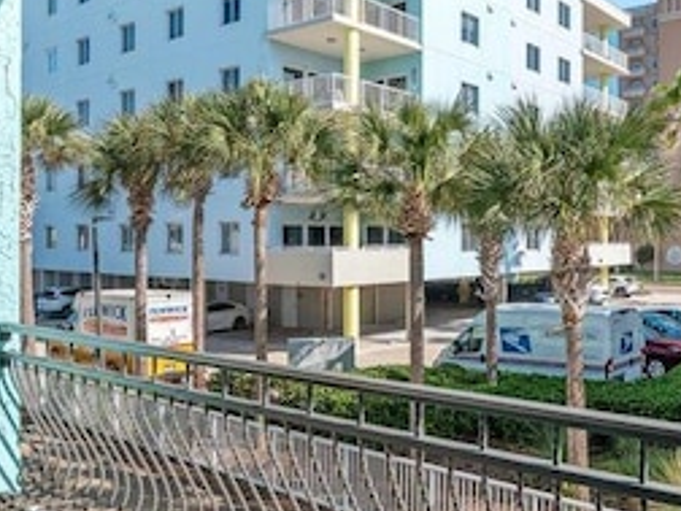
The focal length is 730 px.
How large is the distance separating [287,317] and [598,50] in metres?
17.1

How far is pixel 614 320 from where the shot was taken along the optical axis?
13.2 metres

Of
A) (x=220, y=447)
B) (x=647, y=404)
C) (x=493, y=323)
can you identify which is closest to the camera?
(x=220, y=447)

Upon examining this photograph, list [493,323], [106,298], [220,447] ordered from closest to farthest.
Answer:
1. [220,447]
2. [493,323]
3. [106,298]

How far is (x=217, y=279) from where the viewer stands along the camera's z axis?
22.9 m

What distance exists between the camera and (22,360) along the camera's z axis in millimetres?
4482

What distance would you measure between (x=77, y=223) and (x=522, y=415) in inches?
1118

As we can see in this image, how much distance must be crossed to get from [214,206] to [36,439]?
18.3m

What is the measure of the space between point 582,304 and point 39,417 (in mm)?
6467

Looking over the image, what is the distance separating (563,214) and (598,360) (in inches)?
208

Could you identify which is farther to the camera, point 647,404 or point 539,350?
point 539,350

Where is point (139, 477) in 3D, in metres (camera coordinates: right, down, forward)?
(-0.96, 1.10, 3.95)

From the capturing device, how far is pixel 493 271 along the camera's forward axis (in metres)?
13.5

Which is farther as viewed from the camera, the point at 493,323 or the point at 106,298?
the point at 106,298

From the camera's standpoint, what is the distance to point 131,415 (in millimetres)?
3870

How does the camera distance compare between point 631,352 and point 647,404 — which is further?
point 631,352

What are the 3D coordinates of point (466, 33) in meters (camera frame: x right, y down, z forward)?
(4.15, -7.17, 23.03)

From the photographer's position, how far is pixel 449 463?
2175mm

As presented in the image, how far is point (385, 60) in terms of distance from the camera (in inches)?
867

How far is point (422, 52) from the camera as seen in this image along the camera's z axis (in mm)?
21271

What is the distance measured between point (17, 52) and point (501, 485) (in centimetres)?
468

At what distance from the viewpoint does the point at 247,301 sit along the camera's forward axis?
2562cm

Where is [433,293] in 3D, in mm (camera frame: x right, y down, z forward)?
(4128, 1579, 30873)
